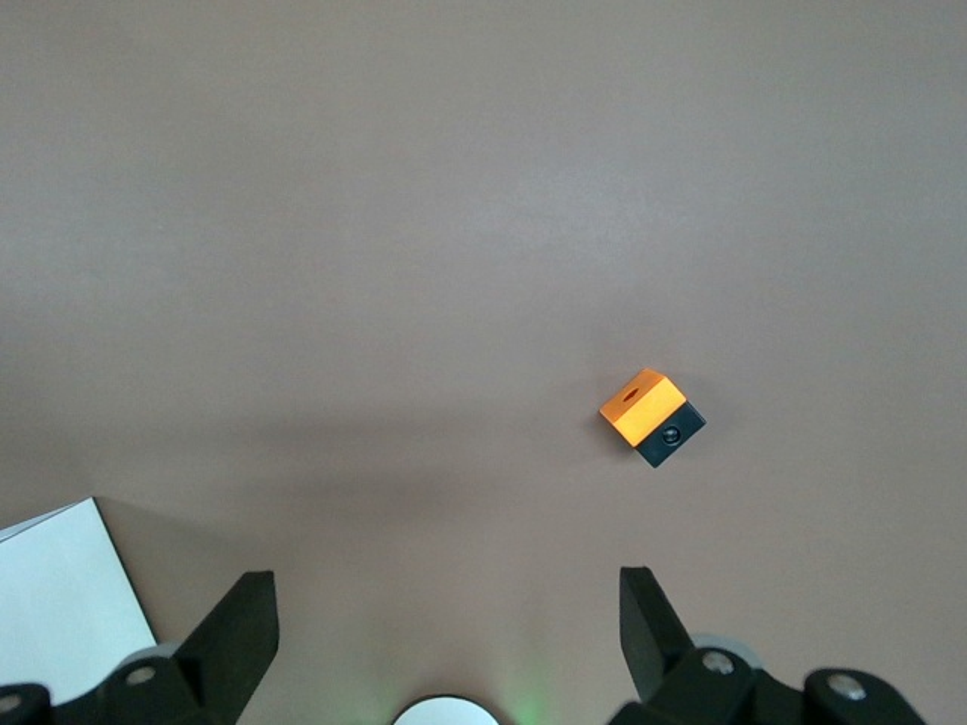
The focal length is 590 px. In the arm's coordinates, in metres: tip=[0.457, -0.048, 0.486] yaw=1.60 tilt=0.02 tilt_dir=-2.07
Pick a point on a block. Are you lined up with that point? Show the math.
Block: at (654, 417)
Where the gripper would land: (481, 372)
Error right in the picture ≈ 0.172 m
Error up in the picture ≈ -0.037 m
Picture right, in the arm's axes = (cos(yaw), sin(yaw)) = (cos(1.60), sin(1.60)) = (-0.029, 1.000)
Picture up, in the arm's axes = (-sin(yaw), cos(yaw)) = (-1.000, -0.029)
Move = error right × picture right + error up × picture up = 0.172 × (-0.029, 1.000) + (-0.037) × (-1.000, -0.029) = (0.032, 0.173) m
Goal = tip + move = (0.457, -0.048) + (0.032, 0.173) = (0.489, 0.125) m
Length of the move = √(0.032² + 0.173²) = 0.176 m
Lined up (within 0.02 m)? 0.176 ≥ 0.02, so no
